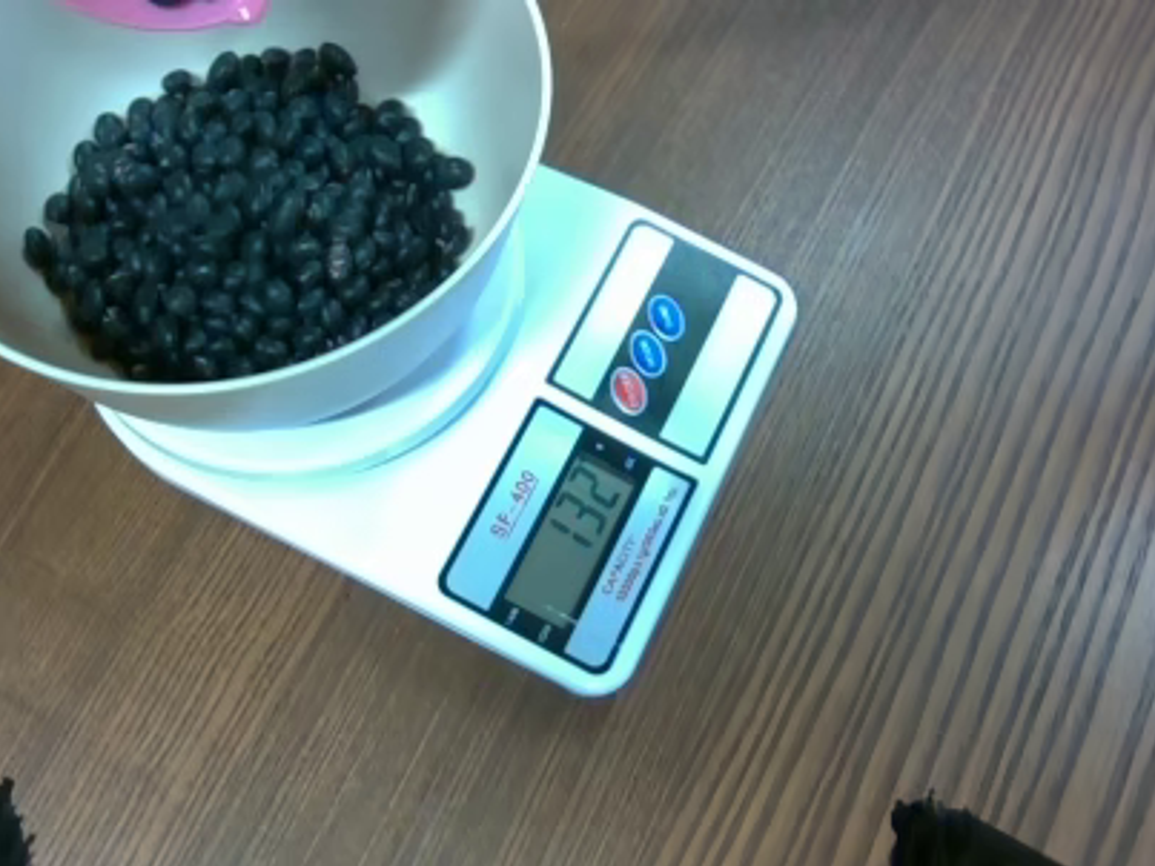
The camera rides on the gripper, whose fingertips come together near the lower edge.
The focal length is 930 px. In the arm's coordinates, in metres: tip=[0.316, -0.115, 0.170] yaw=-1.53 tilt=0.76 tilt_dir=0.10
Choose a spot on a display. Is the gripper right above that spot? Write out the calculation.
Display: pixel (588, 500)
Going straight down, the gripper lands at: (511, 823)
Error right in the picture ≈ 0.024 m
Error up in the picture ≈ 0.093 m
Picture right, in the arm's axes = (cos(yaw), sin(yaw)) = (cos(-1.53), sin(-1.53)) = (0.041, -0.999)
Picture up, in the arm's axes = (-sin(yaw), cos(yaw)) = (0.999, 0.041)
Move = error right × picture right + error up × picture up = 0.024 × (0.041, -0.999) + 0.093 × (0.999, 0.041) = (0.094, -0.020) m
New position = tip + move = (0.316, -0.115) + (0.094, -0.020) = (0.410, -0.135) m
Length of the move = √(0.094² + (-0.020)²) = 0.096 m
Lined up (within 0.02 m)? 0.096 ≥ 0.02, so no
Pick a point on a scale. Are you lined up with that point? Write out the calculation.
Scale: pixel (500, 491)
Going straight down, the gripper lands at: (511, 823)
Error right in the picture ≈ -0.003 m
Error up in the picture ≈ 0.094 m
Picture right, in the arm's axes = (cos(yaw), sin(yaw)) = (cos(-1.53), sin(-1.53)) = (0.041, -0.999)
Picture up, in the arm's axes = (-sin(yaw), cos(yaw)) = (0.999, 0.041)
Move = error right × picture right + error up × picture up = -0.003 × (0.041, -0.999) + 0.094 × (0.999, 0.041) = (0.094, 0.007) m
New position = tip + move = (0.316, -0.115) + (0.094, 0.007) = (0.410, -0.108) m
Length of the move = √(0.094² + 0.007²) = 0.094 m
Lined up (within 0.02 m)? 0.094 ≥ 0.02, so no
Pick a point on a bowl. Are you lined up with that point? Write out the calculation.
Bowl: pixel (4, 70)
Going straight down, the gripper lands at: (511, 823)
Error right in the picture ≈ -0.140 m
Error up in the picture ≈ 0.200 m
Picture right, in the arm's axes = (cos(yaw), sin(yaw)) = (cos(-1.53), sin(-1.53)) = (0.041, -0.999)
Picture up, in the arm's axes = (-sin(yaw), cos(yaw)) = (0.999, 0.041)
Move = error right × picture right + error up × picture up = -0.140 × (0.041, -0.999) + 0.200 × (0.999, 0.041) = (0.194, 0.148) m
New position = tip + move = (0.316, -0.115) + (0.194, 0.148) = (0.510, 0.033) m
Length of the move = √(0.194² + 0.148²) = 0.244 m
Lined up (within 0.02 m)? 0.244 ≥ 0.02, so no
